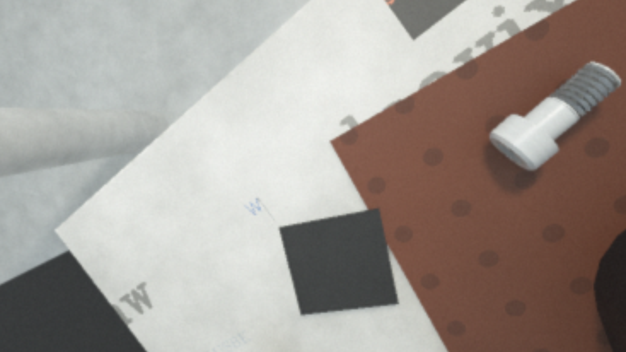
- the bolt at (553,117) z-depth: 0.19m.
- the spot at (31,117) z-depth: 0.46m.
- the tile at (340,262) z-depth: 0.23m.
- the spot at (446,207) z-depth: 0.22m.
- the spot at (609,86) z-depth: 0.19m.
